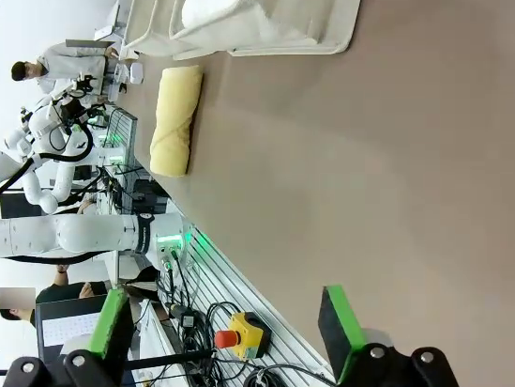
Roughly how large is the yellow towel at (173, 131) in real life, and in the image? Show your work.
Real size: about 21.1 cm
Endpoints: (167, 175), (183, 67)
Apparent size = sqrt((183 - 167)^2 + (175 - 67)^2) = 109 px
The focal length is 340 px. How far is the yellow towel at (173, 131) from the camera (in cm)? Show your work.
Distance = focal length * real size / apparent size = 340 * 21.1 / 109 = 65.8 cm
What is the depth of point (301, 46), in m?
0.356
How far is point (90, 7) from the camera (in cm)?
321.8
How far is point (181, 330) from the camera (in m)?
1.031
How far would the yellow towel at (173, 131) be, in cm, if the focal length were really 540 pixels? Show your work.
Distance = focal length * real size / apparent size = 540 * 21.1 / 109 = 104.5 cm
